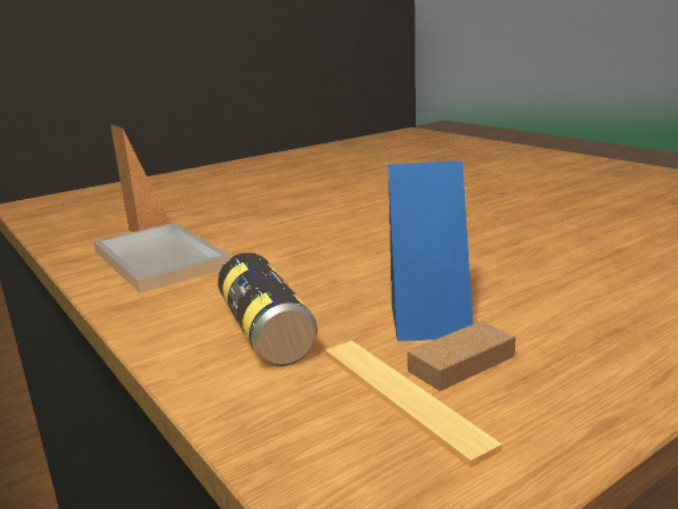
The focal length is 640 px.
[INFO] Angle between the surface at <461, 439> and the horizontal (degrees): 0
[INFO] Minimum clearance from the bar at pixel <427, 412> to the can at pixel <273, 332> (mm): 12
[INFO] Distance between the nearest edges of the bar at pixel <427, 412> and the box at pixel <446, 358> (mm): 11
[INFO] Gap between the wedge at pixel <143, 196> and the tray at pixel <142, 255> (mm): 15
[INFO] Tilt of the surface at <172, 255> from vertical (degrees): 90
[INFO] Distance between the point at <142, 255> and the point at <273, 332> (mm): 326
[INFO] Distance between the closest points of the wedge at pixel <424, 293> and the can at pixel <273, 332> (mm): 70
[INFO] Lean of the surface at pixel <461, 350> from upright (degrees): 89
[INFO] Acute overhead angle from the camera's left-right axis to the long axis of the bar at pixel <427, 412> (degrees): 58
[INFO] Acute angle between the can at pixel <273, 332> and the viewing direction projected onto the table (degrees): 21
